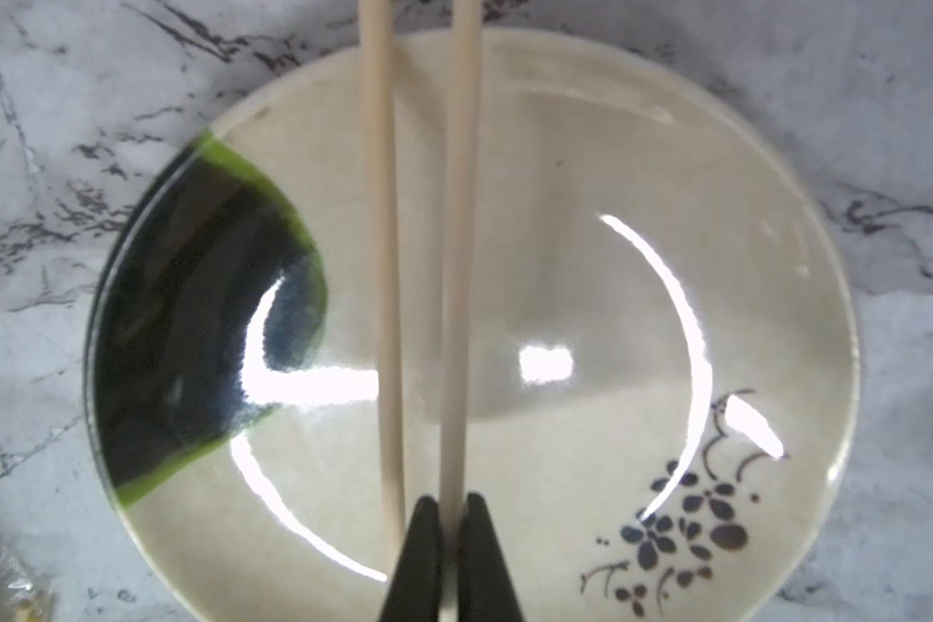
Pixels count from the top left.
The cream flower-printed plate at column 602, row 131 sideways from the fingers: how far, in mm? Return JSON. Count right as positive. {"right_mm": 26}
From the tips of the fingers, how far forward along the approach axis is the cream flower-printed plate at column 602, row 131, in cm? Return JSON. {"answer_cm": 2.4}
